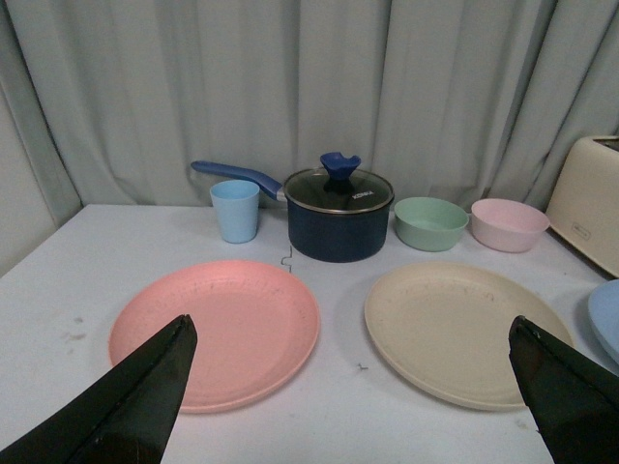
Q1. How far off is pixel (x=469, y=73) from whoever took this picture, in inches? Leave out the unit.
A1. 22.8

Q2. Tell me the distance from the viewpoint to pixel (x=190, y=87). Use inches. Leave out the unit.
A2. 23.2

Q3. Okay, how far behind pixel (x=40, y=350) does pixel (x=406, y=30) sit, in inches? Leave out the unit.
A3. 4.1

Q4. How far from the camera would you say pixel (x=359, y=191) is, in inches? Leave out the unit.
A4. 22.4

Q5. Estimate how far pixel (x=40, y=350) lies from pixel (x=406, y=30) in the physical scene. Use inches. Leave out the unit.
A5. 23.9

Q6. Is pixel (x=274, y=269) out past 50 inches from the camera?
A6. Nope.

